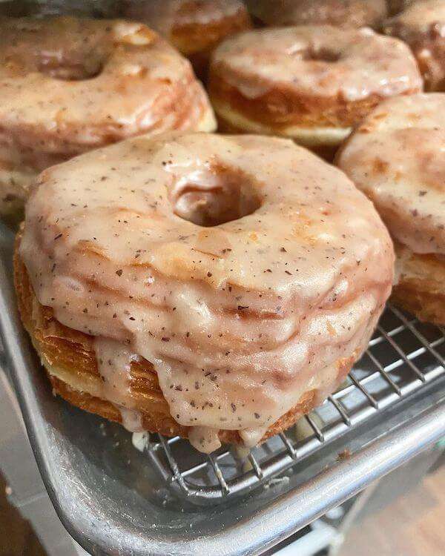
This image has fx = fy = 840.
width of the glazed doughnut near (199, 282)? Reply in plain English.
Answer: Approximately 3.5 inches.
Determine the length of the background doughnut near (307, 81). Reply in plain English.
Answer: Somewhere around 3.2 inches.
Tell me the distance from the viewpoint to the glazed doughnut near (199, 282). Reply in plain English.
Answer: It's 8.9 inches away.
